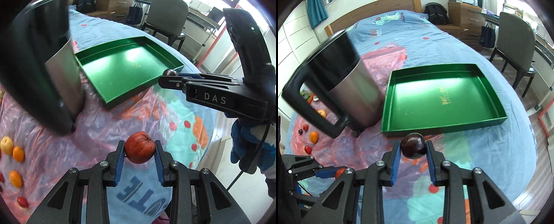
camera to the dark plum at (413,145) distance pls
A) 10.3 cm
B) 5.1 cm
A) 10.3 cm
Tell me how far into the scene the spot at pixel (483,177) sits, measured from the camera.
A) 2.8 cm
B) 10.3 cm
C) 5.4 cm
C) 5.4 cm
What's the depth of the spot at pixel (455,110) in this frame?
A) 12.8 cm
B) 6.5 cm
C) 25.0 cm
C) 25.0 cm
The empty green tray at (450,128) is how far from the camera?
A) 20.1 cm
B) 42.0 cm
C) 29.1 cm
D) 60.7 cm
A) 20.1 cm
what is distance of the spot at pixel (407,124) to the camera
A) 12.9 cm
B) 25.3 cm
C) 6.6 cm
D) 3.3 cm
B) 25.3 cm
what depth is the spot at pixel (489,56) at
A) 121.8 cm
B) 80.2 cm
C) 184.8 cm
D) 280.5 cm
A) 121.8 cm
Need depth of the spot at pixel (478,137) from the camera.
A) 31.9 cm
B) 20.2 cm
B) 20.2 cm
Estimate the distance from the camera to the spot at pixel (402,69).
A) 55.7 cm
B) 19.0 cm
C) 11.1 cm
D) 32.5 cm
D) 32.5 cm
